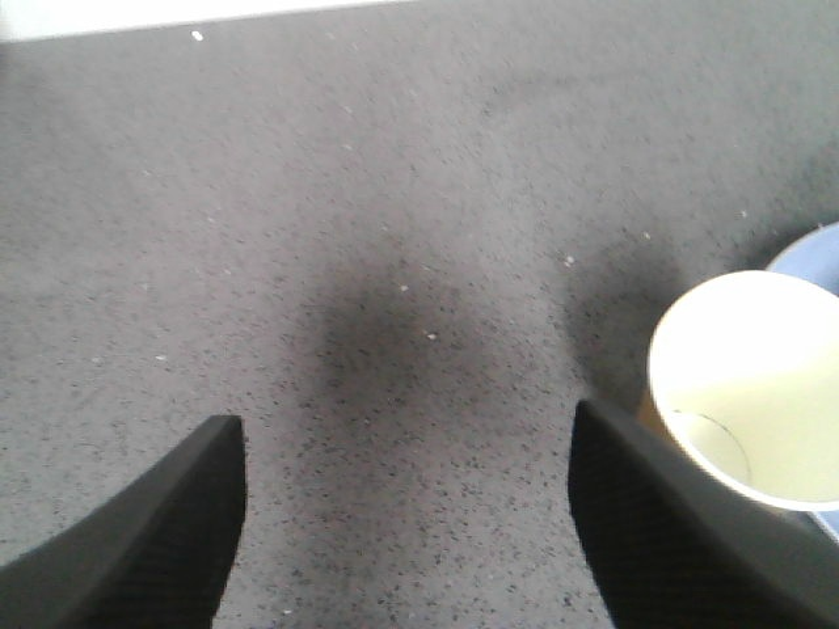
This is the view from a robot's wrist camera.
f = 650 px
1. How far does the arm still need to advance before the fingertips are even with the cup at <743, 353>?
About 6.3 inches.
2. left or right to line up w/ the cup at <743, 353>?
Going by the photo, right.
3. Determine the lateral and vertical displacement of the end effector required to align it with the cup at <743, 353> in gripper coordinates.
Move the gripper 6.1 inches right and 2.5 inches down.
